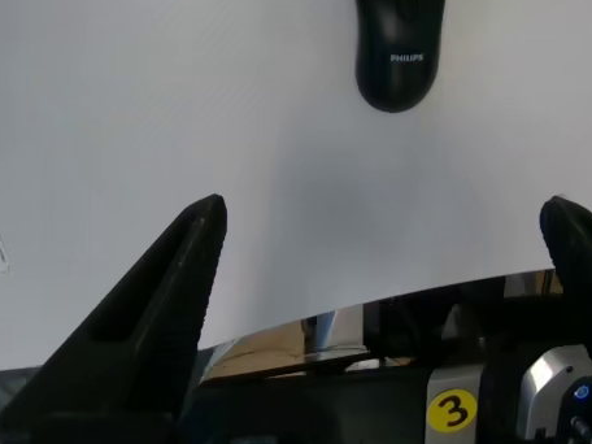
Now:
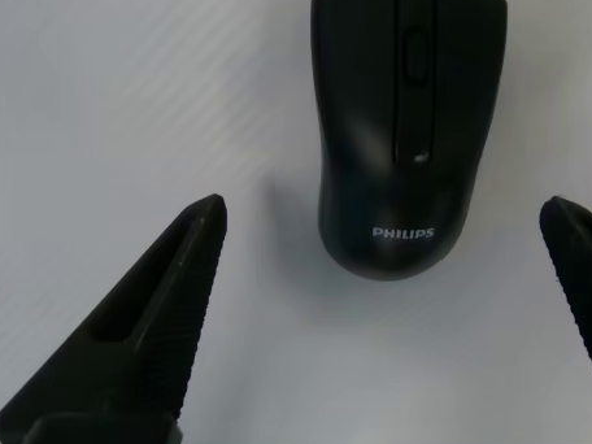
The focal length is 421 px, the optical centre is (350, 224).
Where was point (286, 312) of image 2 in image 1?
[341, 145]
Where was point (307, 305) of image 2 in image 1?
[354, 140]
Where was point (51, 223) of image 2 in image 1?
[202, 87]
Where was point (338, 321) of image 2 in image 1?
[373, 151]
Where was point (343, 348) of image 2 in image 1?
[377, 172]
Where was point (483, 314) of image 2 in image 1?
[464, 143]
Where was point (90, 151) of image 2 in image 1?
[229, 38]
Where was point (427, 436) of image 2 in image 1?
[436, 246]
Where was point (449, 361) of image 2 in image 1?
[446, 180]
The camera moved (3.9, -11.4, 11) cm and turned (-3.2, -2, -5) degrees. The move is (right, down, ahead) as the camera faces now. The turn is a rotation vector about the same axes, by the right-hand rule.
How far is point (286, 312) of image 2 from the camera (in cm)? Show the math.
Same point in image 1: (341, 145)
Lens distortion: small
With the camera's turn undone = (341, 145) rotated by (3.2, 2, 5) degrees = (364, 121)
Shift in y = 121 - 312 = -191 px
Pixels from centre = 121 - 224 = -103 px
Depth = (focal length × move down - pixels from centre × move ahead) / shift = (421 × (-11.4) - (-103) × 11) / (-191) = (-4799.4 - (-1133)) / (-191) = -3666.4 / (-191) = 19.2 cm
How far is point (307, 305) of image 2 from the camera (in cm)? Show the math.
Same point in image 1: (354, 140)
Lens distortion: small
With the camera's turn undone = (354, 140) rotated by (3.2, 2, 5) degrees = (377, 116)
Shift in y = 116 - 305 = -189 px
Pixels from centre = 116 - 224 = -108 px
Depth = (focal length × move down - pixels from centre × move ahead) / shift = (421 × (-11.4) - (-108) × 11) / (-189) = (-4799.4 - (-1188)) / (-189) = -3611.4 / (-189) = 19.1 cm
